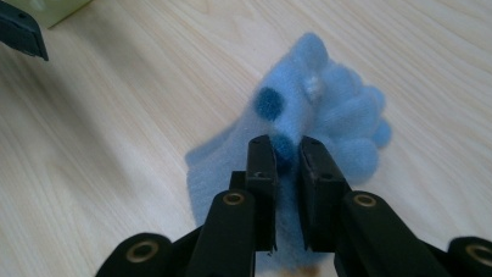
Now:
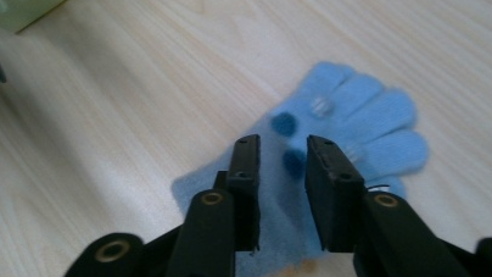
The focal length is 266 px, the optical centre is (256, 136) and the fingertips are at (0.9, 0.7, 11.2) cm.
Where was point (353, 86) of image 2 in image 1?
[333, 75]
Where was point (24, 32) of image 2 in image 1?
[56, 27]
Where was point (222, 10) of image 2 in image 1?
[224, 11]
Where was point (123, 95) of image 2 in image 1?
[139, 81]
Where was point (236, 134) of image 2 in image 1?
[234, 115]
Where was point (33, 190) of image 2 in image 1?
[63, 159]
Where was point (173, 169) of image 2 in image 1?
[180, 142]
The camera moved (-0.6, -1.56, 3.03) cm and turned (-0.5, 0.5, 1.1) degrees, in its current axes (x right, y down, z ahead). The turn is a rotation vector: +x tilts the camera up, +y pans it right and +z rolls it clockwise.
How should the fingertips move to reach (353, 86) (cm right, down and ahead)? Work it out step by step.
In image 1: (333, 75)
Lens distortion: small
With the camera's turn undone = (333, 75) rotated by (0.5, -0.5, -1.1) degrees = (329, 71)
Disparity in x = 329 − 353 = -24 px
Pixels from centre = 329 − 256 = 73 px
Depth = (focal length × move right − pixels from centre × move ahead) / disparity = (266 × (-0.6) − 73 × 3.03) / (-24) = (-159.6 − 221.19) / (-24) = -380.79 / (-24) = 15.9 cm
Right of the camera = (x − centre x) × depth / focal length = (353 − 256) × 15.9 / 266 = 5.8 cm
Down from the camera = (y − centre y) × depth / focal length = (86 − 136) × 15.9 / 266 = -3.0 cm
From the fingertips = (right, down, depth) − fingertips = (5.8, -3.0, 15.9) − (0.9, 0.7, 11.2) = (4.9, -3.7, 4.7) cm
Would the fingertips close on that exact spot? no
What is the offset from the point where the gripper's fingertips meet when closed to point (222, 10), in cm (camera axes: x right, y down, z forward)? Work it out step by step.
In image 1: (224, 11)
Lens distortion: small
With the camera's turn undone = (224, 11) rotated by (0.5, -0.5, -1.1) degrees = (219, 9)
Disparity in x = 219 − 222 = -3 px, too small to triangulate
Estimated depth ≈ 18.5 cm
Right of the camera = (x − centre x) × depth / focal length = (222 − 256) × 18.5 / 266 = -2.4 cm
Down from the camera = (y − centre y) × depth / focal length = (10 − 136) × 18.5 / 266 = -8.8 cm
From the fingertips = (right, down, depth) − fingertips = (-2.4, -8.8, 18.5) − (0.9, 0.7, 11.2) = (-3.3, -9.5, 7.3) cm
Would the fingertips close on that exact spot? no
